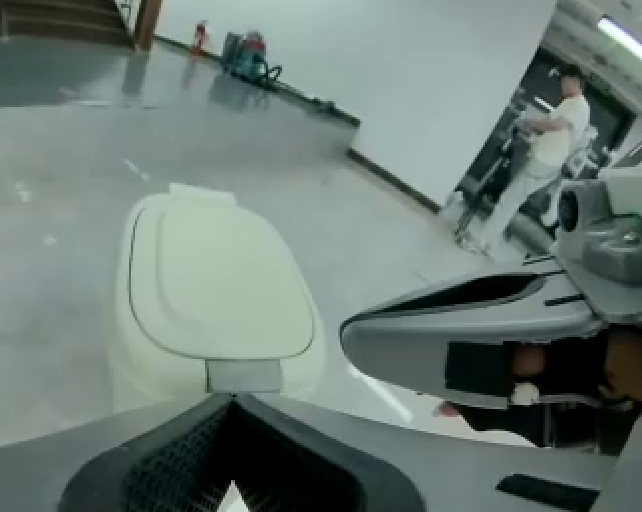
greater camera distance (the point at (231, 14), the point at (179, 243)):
The point at (231, 14).
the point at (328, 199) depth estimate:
6 feet.
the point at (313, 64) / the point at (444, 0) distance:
4 feet.
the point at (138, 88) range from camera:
3 feet.
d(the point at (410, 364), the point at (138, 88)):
5 feet.
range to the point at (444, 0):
7 feet.
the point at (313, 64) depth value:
9 feet.
